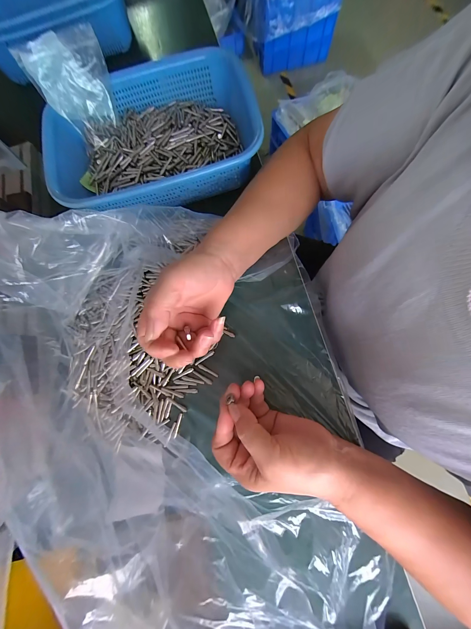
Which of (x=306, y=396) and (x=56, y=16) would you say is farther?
(x=56, y=16)

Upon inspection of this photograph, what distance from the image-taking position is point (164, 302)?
0.689 feet

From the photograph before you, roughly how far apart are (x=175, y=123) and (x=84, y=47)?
0.131m

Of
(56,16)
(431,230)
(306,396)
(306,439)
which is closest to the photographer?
(431,230)

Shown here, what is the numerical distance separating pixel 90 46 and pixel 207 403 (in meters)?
0.486

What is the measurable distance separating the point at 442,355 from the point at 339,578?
0.233 m

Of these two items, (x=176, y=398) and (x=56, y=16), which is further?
(x=56, y=16)

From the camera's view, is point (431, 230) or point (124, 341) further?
point (124, 341)

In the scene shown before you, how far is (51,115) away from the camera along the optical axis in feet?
1.120

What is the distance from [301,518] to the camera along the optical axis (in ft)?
0.751

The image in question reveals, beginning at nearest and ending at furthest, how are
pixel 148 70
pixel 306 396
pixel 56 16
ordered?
pixel 306 396
pixel 148 70
pixel 56 16

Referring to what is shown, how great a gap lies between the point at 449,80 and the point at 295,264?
0.201m

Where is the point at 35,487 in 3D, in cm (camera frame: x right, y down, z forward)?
(-22.3, 19.2, 26.8)

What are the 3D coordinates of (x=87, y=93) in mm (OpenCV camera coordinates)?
(-210, -312, 340)

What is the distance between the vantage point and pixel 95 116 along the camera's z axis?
0.363 m

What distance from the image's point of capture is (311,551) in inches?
8.67

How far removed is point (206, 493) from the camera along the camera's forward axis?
10.46 inches

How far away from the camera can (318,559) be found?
22.1 centimetres

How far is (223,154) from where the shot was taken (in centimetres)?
36.3

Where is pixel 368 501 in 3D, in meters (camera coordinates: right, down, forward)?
(0.113, 0.158, 0.204)

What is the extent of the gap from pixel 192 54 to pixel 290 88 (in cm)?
165.2

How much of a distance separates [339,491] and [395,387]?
10.1cm

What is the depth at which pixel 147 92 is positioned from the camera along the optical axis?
37.8 cm
